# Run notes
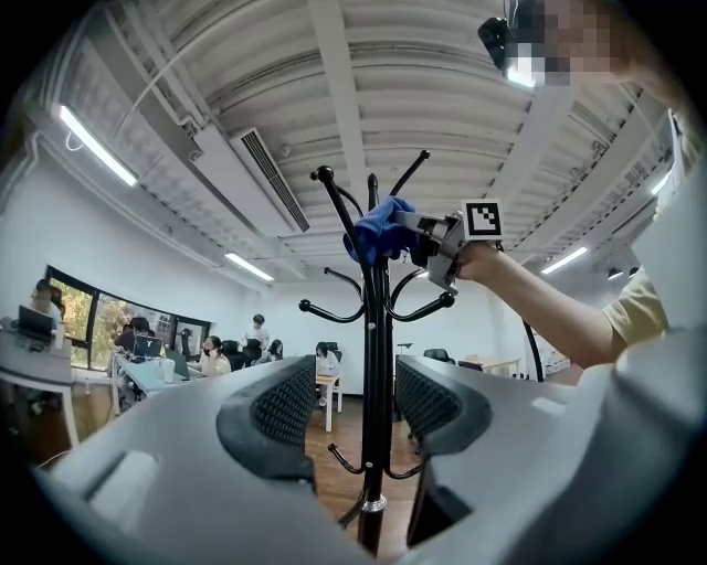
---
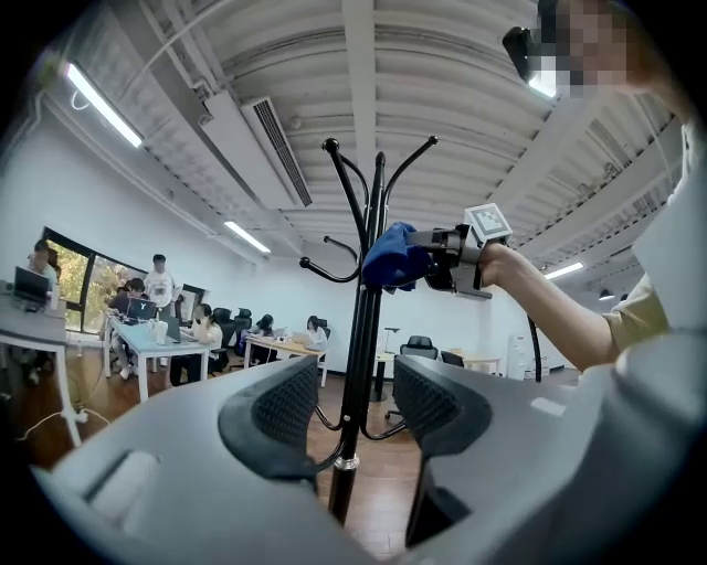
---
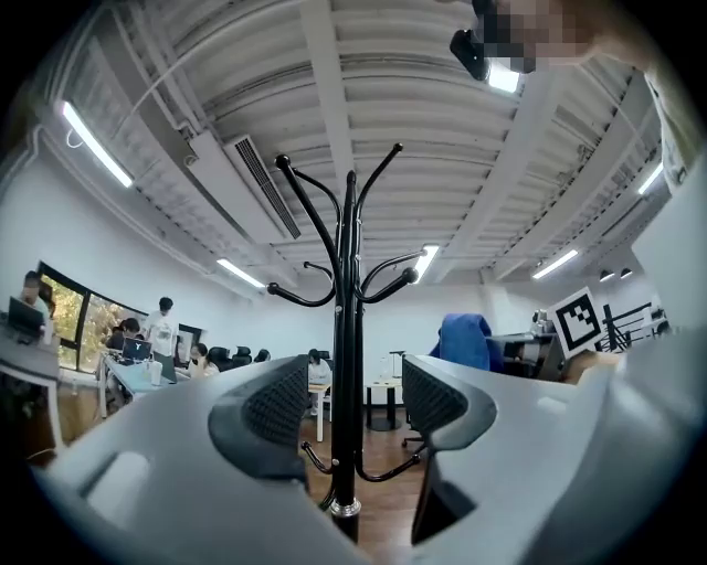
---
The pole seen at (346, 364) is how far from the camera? 0.23 m
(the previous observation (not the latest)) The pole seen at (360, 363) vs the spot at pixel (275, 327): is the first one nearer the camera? Yes
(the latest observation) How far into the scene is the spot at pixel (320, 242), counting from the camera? 2.75 m
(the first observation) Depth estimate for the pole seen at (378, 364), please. 0.24 m
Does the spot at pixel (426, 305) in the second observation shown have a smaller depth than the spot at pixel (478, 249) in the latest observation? No
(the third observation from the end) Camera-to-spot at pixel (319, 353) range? 2.63 m
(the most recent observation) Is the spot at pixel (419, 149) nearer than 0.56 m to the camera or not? No
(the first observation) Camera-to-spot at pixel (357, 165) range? 1.29 m
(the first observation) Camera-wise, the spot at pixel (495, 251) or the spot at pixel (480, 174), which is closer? The spot at pixel (495, 251)
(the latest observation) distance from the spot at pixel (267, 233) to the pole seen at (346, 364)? 2.26 m
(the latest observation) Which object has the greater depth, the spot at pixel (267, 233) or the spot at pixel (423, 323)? The spot at pixel (423, 323)
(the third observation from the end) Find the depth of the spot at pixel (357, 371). 3.04 m
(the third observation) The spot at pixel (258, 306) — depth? 3.77 m
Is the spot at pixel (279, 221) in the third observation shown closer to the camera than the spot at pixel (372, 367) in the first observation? No
